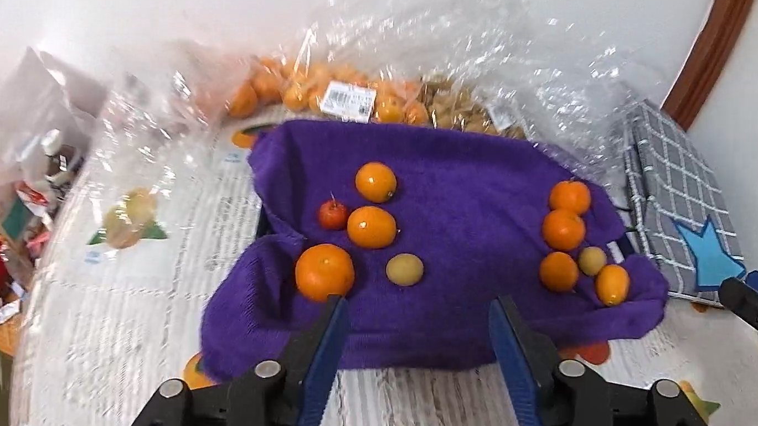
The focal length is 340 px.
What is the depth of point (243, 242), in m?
0.241
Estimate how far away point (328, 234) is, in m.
0.259
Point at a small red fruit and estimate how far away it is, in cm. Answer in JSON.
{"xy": [334, 213], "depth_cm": 25.3}
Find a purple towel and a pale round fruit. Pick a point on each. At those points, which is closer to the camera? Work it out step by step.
Purple towel: pixel (469, 205), depth ≈ 31.5 cm
Pale round fruit: pixel (404, 270), depth ≈ 23.5 cm
Depths: 23.5 < 31.5
Answer: pale round fruit
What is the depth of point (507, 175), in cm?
35.5
